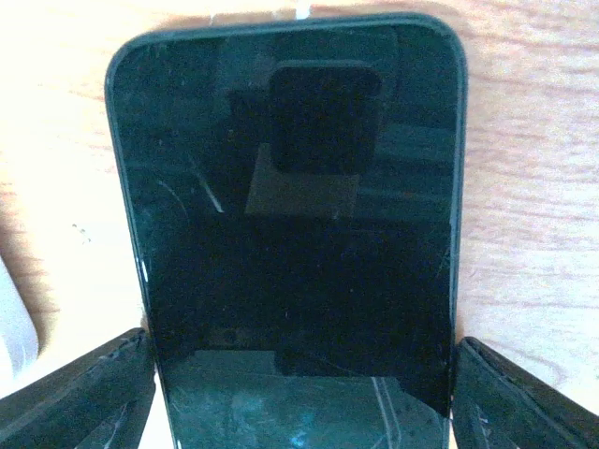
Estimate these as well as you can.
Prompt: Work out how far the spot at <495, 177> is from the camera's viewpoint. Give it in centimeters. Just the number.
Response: 8.3

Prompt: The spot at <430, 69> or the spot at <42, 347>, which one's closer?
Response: spot at <430, 69>

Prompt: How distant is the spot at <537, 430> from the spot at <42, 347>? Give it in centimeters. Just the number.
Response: 11.5

